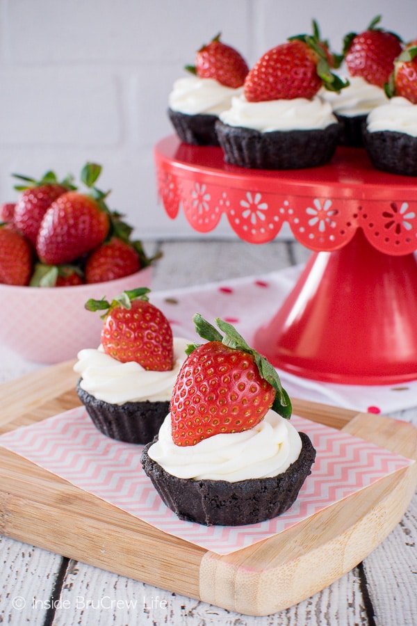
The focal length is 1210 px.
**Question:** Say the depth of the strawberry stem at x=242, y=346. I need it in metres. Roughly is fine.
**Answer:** 0.48 metres

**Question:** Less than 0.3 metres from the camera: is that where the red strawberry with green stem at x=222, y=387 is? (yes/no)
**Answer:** no

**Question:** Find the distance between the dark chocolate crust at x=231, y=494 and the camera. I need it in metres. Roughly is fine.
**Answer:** 0.48 metres

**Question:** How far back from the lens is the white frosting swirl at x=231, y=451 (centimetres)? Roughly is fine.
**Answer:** 48 centimetres

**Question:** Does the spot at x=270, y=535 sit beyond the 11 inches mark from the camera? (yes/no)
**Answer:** yes

